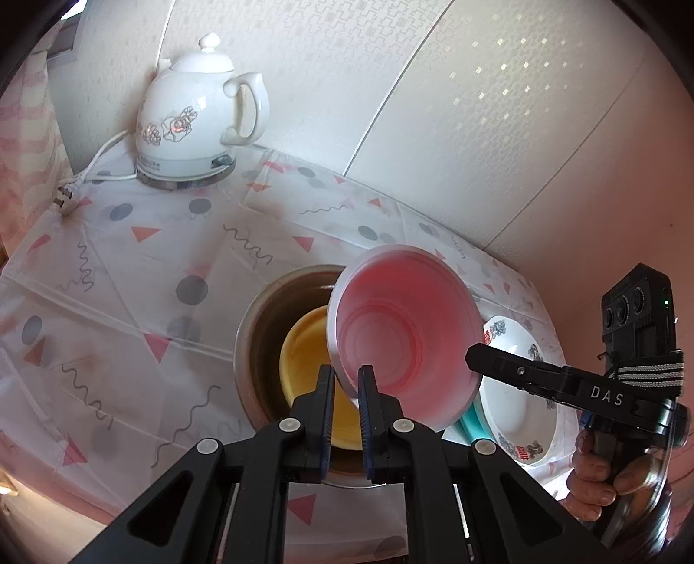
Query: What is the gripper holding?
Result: The gripper is holding a pink bowl by its rim.
Query: Tell me the distance from the camera to the steel bowl near (x=260, y=321). Give it in cm. Answer in JSON.
Result: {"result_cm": 17.4}
Query: In three-dimensional space, how far apart are the spot at (x=446, y=234) and the spot at (x=293, y=445)? Give it in cm. Answer in JSON.
Result: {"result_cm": 50.1}
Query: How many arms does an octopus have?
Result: An octopus has eight arms.
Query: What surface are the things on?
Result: A table with a patterned white tablecloth
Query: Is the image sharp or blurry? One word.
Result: Sharp
Query: How far is the spot at (x=286, y=304) to the steel bowl near (x=260, y=321)? Give it in cm. Answer in JSON.
Result: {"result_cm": 2.9}
